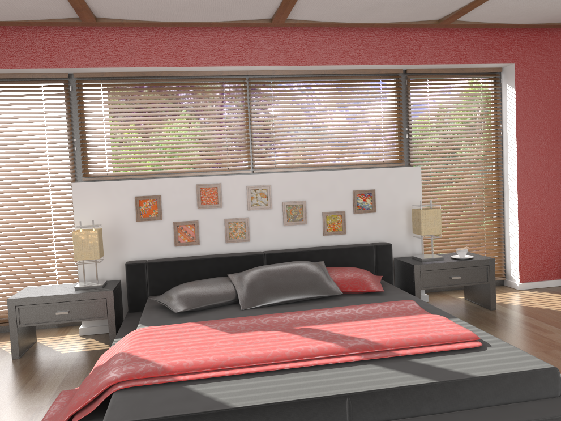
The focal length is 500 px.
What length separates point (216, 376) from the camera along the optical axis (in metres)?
2.14

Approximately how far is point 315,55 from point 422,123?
1203mm

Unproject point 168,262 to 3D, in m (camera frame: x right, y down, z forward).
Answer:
(-0.86, 0.40, 3.87)

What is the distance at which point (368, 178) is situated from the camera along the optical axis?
170 inches

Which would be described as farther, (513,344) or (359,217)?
(359,217)

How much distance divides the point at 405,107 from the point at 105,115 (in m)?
2.66

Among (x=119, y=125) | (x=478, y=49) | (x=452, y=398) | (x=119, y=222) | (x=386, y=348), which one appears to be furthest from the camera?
(x=478, y=49)

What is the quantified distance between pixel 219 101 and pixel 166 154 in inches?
25.8

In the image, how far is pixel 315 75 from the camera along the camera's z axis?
14.8 ft

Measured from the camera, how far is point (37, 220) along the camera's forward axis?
4123 millimetres

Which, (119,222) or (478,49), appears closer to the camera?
(119,222)

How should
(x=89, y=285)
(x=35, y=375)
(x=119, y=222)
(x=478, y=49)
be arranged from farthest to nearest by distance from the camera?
(x=478, y=49)
(x=119, y=222)
(x=89, y=285)
(x=35, y=375)

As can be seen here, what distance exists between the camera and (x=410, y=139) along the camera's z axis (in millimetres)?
4646

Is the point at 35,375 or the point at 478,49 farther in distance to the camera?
the point at 478,49

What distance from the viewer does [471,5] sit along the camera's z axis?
373cm

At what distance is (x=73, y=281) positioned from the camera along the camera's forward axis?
4.19 m

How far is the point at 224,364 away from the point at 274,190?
2147 millimetres

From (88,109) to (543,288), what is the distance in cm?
443

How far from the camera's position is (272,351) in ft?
7.58

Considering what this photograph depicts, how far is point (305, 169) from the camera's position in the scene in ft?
14.7

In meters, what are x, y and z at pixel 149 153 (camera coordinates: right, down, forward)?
(-1.12, -0.49, 4.31)

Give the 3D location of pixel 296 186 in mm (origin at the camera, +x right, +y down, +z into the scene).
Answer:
(138, -204, 4208)

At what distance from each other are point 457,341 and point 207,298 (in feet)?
5.32
